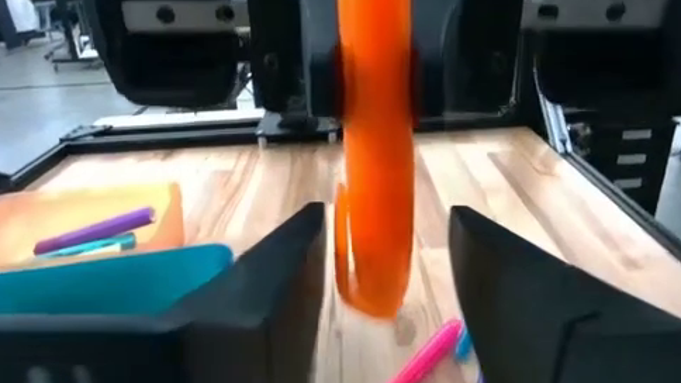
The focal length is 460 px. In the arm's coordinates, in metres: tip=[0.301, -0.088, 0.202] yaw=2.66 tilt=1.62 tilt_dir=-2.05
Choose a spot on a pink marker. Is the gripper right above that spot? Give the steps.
Pink marker: at (438, 348)
Spot straight below the gripper: (396, 228)
Error right in the image ≈ 0.044 m
Error up in the image ≈ 0.163 m (as if seen from straight overhead; perspective puts the point's pixel below the landing spot)
Image right, in the arm's axes = (cos(yaw), sin(yaw)) = (cos(2.66), sin(2.66)) = (-0.886, 0.463)
Image up, in the arm's axes = (-sin(yaw), cos(yaw)) = (-0.463, -0.886)
Move = error right × image right + error up × image up = 0.044 × (-0.886, 0.463) + 0.163 × (-0.463, -0.886) = (-0.114, -0.124) m
New position = tip + move = (0.301, -0.088) + (-0.114, -0.124) = (0.187, -0.212) m
Length of the move = √((-0.114)² + (-0.124)²) = 0.168 m
Lined up (within 0.02 m)? 0.168 ≥ 0.02, so no
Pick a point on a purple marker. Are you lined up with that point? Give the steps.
Purple marker: at (134, 220)
Spot straight below the gripper: (396, 228)
Error right in the image ≈ -0.230 m
Error up in the image ≈ 0.307 m
Image right, in the arm's axes = (cos(yaw), sin(yaw)) = (cos(2.66), sin(2.66)) = (-0.886, 0.463)
Image up, in the arm's axes = (-sin(yaw), cos(yaw)) = (-0.463, -0.886)
Move = error right × image right + error up × image up = -0.230 × (-0.886, 0.463) + 0.307 × (-0.463, -0.886) = (0.062, -0.378) m
New position = tip + move = (0.301, -0.088) + (0.062, -0.378) = (0.363, -0.466) m
Length of the move = √(0.062² + (-0.378)²) = 0.383 m
Lined up (within 0.02 m)? 0.383 ≥ 0.02, so no
